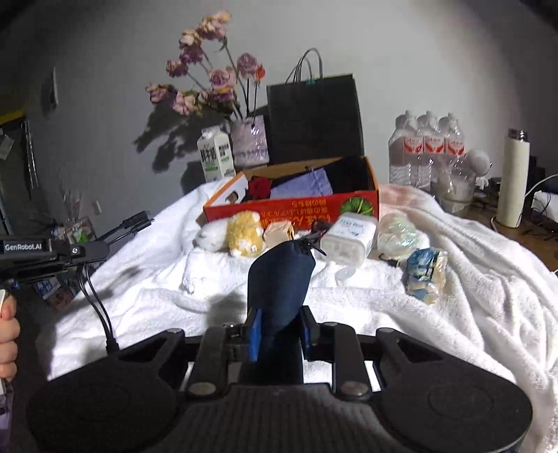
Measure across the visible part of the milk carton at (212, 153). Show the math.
Physical span ≈ 9.2 cm
Endpoints: (200, 156), (231, 149)
Span in pixels = √((231 - 200)² + (156 - 149)²) = 32 px
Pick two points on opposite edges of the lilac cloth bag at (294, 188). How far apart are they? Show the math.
Physical span ≈ 13.9 cm
Endpoints: (270, 195), (329, 180)
Span in pixels = √((329 - 270)² + (195 - 180)²) = 61 px
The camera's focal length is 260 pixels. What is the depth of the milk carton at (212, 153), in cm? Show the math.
Depth = focal length × physical span / span in pixels = 260 × 9.2 / 32 = 74.8 cm
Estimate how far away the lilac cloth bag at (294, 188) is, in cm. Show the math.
Depth = focal length × physical span / span in pixels = 260 × 13.9 / 61 = 59.2 cm
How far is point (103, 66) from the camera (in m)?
0.815
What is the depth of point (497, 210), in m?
0.409
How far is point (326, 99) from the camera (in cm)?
56.4
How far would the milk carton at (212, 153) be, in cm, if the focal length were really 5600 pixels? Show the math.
Depth = focal length × physical span / span in pixels = 5600 × 9.2 / 32 = 1610.0 cm
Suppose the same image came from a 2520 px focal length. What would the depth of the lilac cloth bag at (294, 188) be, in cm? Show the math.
Depth = focal length × physical span / span in pixels = 2520 × 13.9 / 61 = 574.2 cm
